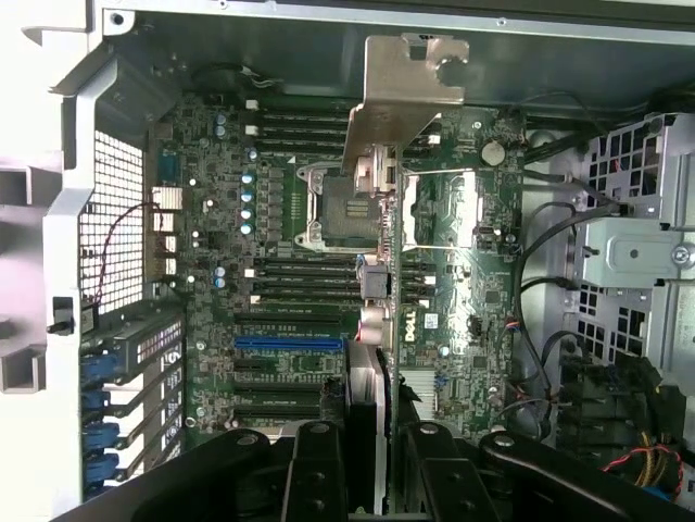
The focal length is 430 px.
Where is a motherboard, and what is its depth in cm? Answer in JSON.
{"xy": [276, 234], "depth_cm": 35.8}
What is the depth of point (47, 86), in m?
0.208
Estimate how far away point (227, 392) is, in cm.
37.0
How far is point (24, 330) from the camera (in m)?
0.371
